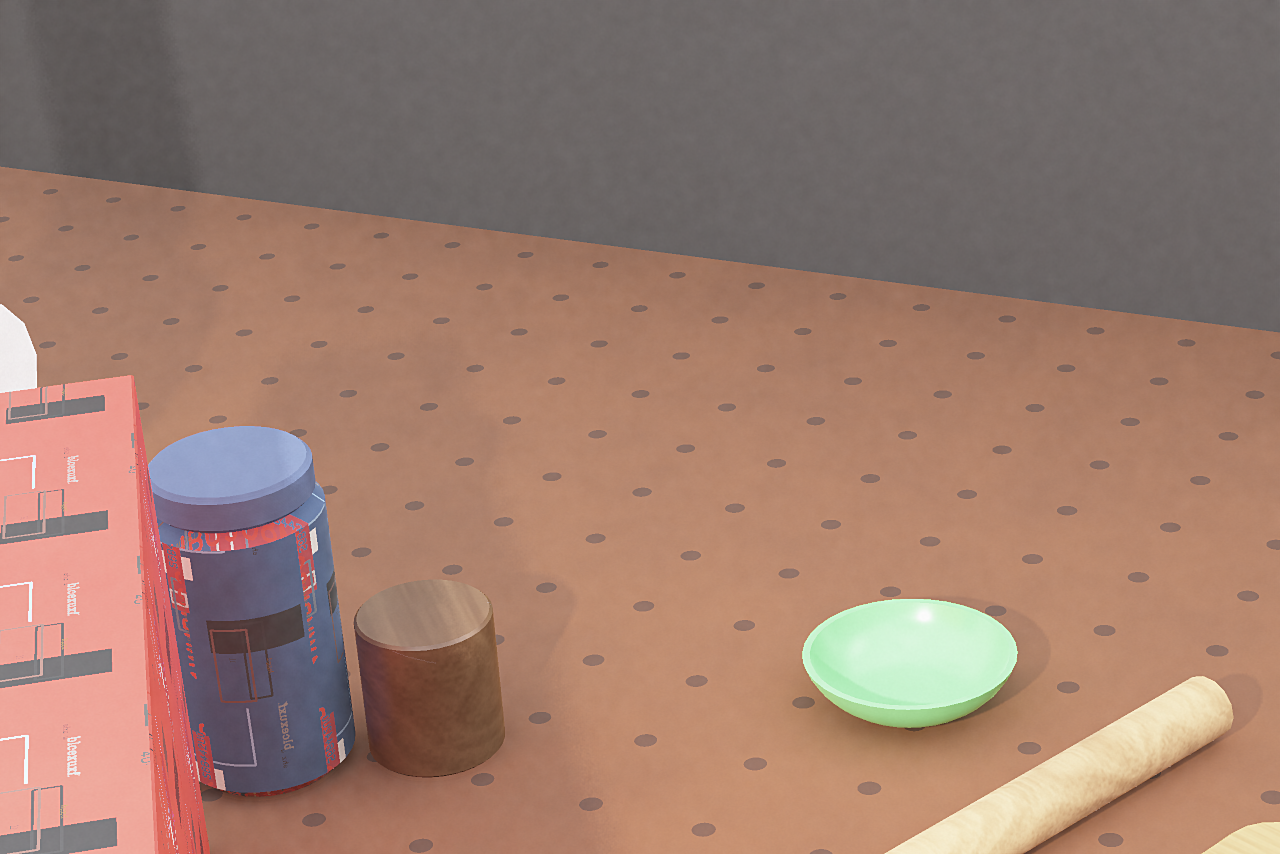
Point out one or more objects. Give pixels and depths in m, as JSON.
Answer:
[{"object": "cylinder", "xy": [430, 677], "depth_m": 1.056}]

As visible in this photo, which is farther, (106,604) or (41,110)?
(41,110)

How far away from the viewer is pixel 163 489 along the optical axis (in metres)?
1.021

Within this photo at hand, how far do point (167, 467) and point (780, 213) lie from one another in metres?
0.544

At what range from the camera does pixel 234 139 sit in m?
1.648

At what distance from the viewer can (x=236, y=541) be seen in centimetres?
101.8

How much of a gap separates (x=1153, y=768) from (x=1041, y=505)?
23.6 cm

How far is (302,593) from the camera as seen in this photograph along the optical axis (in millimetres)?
1038

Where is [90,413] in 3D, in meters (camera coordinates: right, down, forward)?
(-0.186, -0.005, 0.928)

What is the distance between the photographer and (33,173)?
1.727 metres

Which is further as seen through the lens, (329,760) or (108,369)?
(108,369)

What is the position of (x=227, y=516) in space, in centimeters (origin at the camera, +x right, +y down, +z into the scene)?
(-15.3, 3.3, 101.4)

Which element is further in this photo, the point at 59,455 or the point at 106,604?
the point at 59,455

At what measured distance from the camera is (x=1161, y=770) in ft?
3.407

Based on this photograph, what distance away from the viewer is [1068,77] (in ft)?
4.556

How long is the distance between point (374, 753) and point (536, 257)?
0.517m

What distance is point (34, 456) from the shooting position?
90.1 centimetres

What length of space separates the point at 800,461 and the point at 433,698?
0.301 meters
